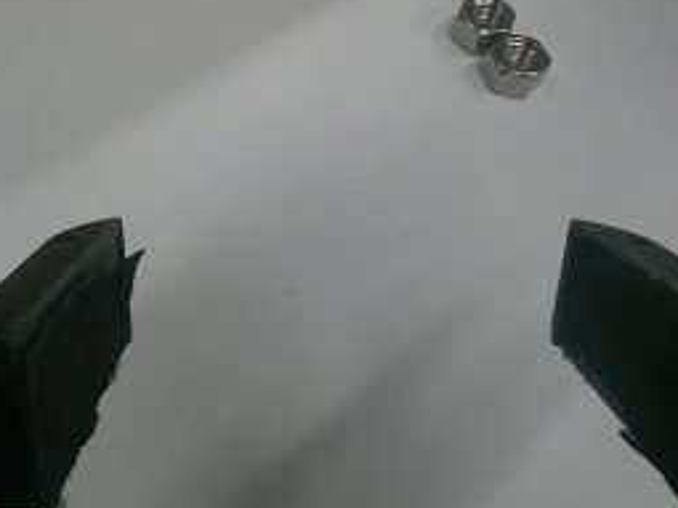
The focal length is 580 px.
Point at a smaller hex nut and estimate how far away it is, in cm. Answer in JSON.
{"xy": [517, 59], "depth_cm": 21.9}
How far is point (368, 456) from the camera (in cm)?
16.1
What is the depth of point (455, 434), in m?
0.164
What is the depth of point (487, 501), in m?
0.155
